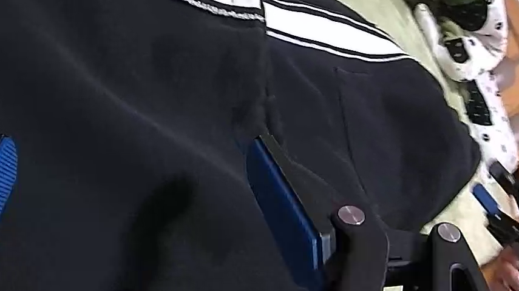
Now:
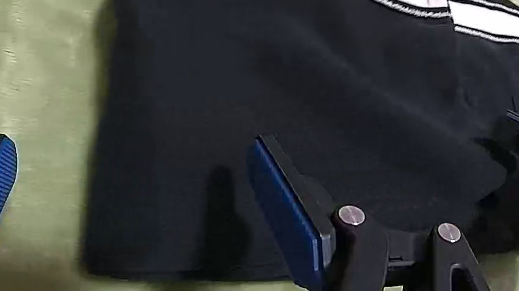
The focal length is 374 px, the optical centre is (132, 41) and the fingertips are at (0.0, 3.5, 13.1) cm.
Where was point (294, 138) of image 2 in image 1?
out of view
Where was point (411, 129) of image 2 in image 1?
[158, 153]
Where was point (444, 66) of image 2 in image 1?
[240, 79]
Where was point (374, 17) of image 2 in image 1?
[148, 7]
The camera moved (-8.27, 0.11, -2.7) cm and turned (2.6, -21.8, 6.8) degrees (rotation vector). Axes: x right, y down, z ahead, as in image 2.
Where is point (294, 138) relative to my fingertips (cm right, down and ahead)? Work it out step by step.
Same point in image 1: out of view, so can't triangulate
Estimated depth ≈ 15.7 cm
Right of the camera ≈ 7.5 cm
Down from the camera ≈ 4.5 cm
From the fingertips = (right, down, depth) - fingertips = (7.5, 4.5, 15.7) - (0.0, 3.5, 13.1) = (7.5, 1.0, 2.6) cm
Between the fingers? no
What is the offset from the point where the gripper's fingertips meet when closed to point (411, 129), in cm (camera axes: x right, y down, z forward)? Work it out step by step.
Same point in image 1: (158, 153)
Lens distortion: too large to triangulate
Estimated depth ≈ 15.8 cm
Right of the camera ≈ 15.3 cm
Down from the camera ≈ 4.8 cm
From the fingertips = (right, down, depth) - fingertips = (15.3, 4.8, 15.8) - (0.0, 3.5, 13.1) = (15.3, 1.3, 2.7) cm
Between the fingers? no
